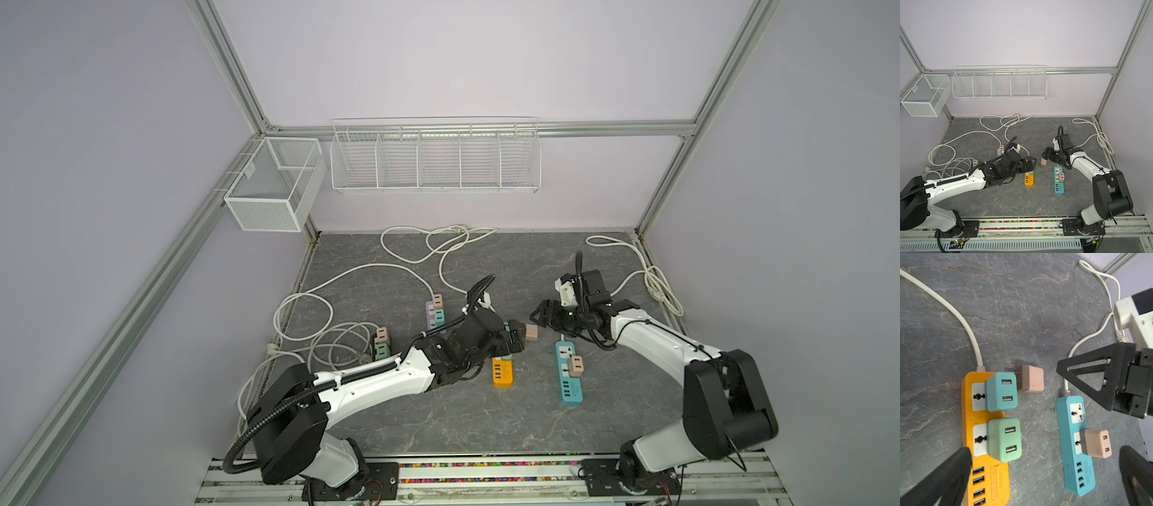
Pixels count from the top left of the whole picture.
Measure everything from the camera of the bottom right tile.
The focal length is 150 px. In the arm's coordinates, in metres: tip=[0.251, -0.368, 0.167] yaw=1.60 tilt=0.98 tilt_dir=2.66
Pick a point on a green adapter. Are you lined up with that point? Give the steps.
Green adapter: at (1005, 439)
Going straight down, the gripper lands at: (992, 445)
Offset right in the image ≈ 0.009 m
Offset up in the image ≈ 0.007 m
Image right, in the arm's axes = (cos(yaw), sin(yaw)) = (cos(1.60), sin(1.60)) = (-0.029, 1.000)
Image up, in the arm's axes = (-sin(yaw), cos(yaw)) = (-1.000, -0.029)
Move = offset right × image right + offset up × image up = 0.009 × (-0.029, 1.000) + 0.007 × (-1.000, -0.029) = (-0.007, 0.009) m
New position = tip + move = (0.251, -0.368) + (-0.007, 0.009) = (0.244, -0.359) m
Length of the move = √((-0.007)² + 0.009²) = 0.011 m
Lined up (within 0.02 m)? 0.011 < 0.02, so yes
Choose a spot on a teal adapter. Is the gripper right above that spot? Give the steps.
Teal adapter: at (1001, 392)
Going straight down, the gripper lands at: (992, 445)
Offset right in the image ≈ 0.001 m
Offset up in the image ≈ 0.052 m
Image right, in the arm's axes = (cos(yaw), sin(yaw)) = (cos(1.60), sin(1.60)) = (-0.029, 1.000)
Image up, in the arm's axes = (-sin(yaw), cos(yaw)) = (-1.000, -0.029)
Move = offset right × image right + offset up × image up = 0.001 × (-0.029, 1.000) + 0.052 × (-1.000, -0.029) = (-0.052, -0.001) m
New position = tip + move = (0.251, -0.368) + (-0.052, -0.001) = (0.199, -0.369) m
Length of the move = √((-0.052)² + (-0.001)²) = 0.052 m
Lined up (within 0.02 m)? 0.052 ≥ 0.02, so no
